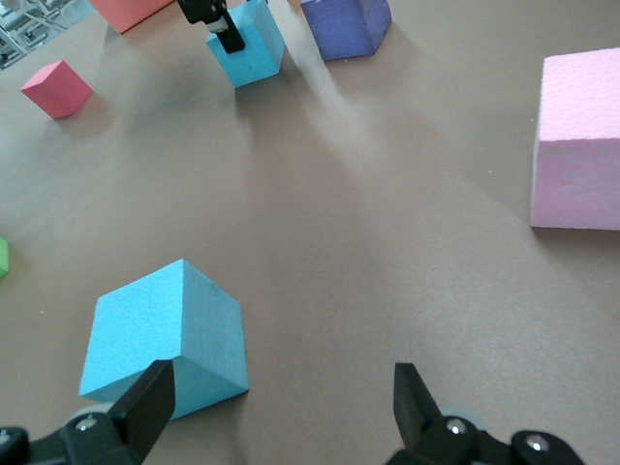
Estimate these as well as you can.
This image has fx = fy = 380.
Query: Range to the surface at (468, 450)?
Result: 0.094 m
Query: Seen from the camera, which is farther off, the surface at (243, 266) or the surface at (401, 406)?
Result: the surface at (243, 266)
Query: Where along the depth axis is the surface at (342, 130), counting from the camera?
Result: 0.323 m
